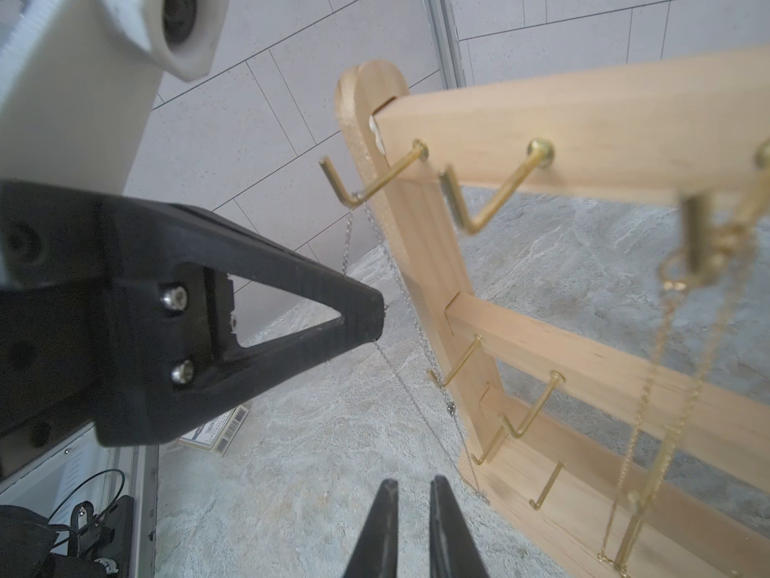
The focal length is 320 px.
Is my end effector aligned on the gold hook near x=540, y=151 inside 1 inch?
no
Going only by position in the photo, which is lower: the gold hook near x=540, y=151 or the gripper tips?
the gripper tips
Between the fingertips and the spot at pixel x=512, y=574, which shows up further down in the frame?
the spot at pixel x=512, y=574
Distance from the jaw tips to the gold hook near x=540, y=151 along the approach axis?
roughly 1.9 centimetres
